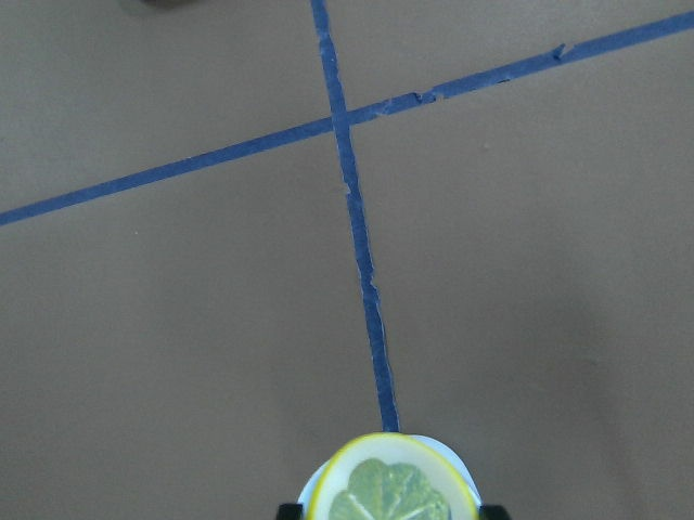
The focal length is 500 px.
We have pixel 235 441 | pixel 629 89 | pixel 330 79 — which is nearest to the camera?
pixel 629 89

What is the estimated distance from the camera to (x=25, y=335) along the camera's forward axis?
0.35m

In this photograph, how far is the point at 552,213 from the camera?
0.27m

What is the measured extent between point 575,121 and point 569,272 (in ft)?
0.27

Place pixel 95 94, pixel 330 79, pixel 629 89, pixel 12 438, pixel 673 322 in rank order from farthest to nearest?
pixel 95 94 > pixel 12 438 > pixel 330 79 > pixel 629 89 > pixel 673 322

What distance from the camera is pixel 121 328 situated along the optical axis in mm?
330

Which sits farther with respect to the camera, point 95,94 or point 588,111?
point 95,94

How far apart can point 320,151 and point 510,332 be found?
0.15m

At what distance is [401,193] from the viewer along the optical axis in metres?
0.29

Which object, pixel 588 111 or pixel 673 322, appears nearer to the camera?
pixel 673 322

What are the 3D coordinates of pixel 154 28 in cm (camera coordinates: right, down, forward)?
(-14.1, -16.7, 36.4)

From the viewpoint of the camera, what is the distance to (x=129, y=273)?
0.34 metres

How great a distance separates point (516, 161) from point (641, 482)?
0.17 meters

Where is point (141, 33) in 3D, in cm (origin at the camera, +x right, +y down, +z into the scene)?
(-15.1, -16.5, 36.6)

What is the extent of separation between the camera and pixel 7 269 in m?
0.36

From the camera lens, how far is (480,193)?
28.1cm

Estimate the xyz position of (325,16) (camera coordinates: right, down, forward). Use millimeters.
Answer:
(-15, -158, 327)

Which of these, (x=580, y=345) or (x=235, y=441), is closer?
(x=580, y=345)

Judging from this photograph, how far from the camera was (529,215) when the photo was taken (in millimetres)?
272

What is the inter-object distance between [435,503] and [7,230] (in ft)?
1.23

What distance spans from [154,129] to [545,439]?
31.1cm

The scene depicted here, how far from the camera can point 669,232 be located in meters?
0.25

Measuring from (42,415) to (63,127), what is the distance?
8.13 inches
